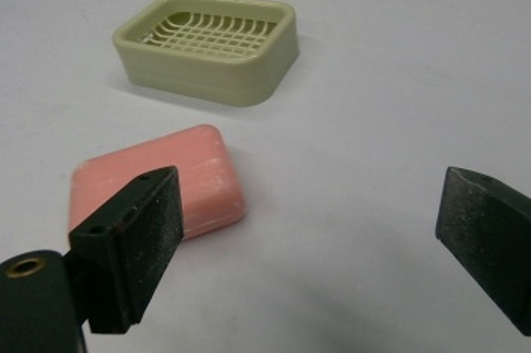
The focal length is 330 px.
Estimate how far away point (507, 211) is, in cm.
7.2
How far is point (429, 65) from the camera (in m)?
0.234
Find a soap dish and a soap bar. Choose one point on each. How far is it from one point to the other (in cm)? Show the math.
Soap dish: pixel (208, 45), depth ~ 24.8 cm
Soap bar: pixel (190, 181), depth ~ 14.8 cm
Offset across the image ~ 10.1 cm
Depth offset = 24.8 - 14.8 = 10.0 cm
Distance = sqrt(offset across the image**2 + depth offset**2) = sqrt(10.1**2 + 10.0**2) = 14.2 cm
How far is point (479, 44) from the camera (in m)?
0.245
